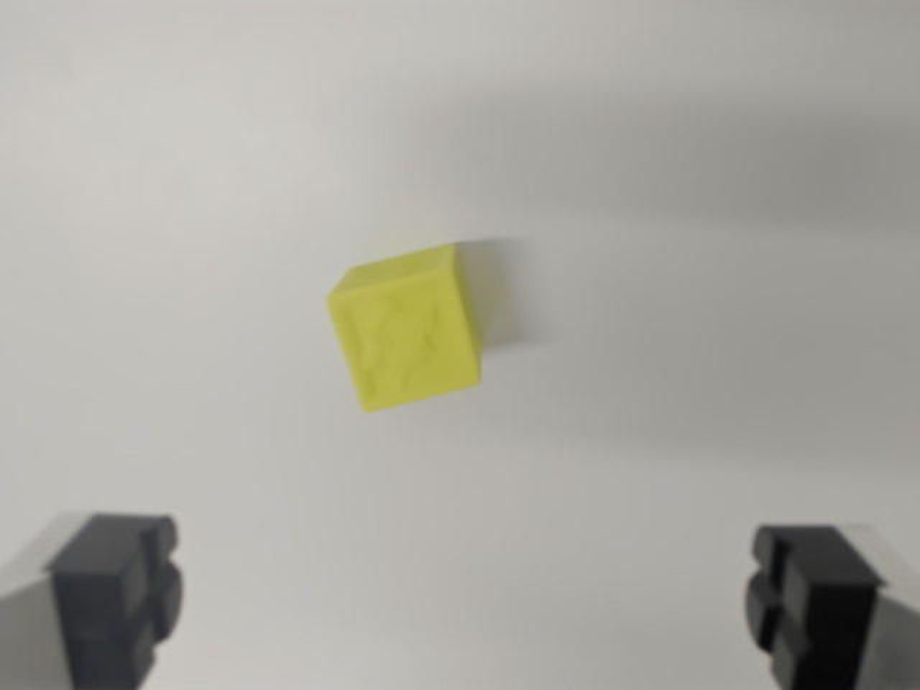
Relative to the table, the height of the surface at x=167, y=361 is 0 cm.
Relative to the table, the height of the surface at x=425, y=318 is 6 cm.
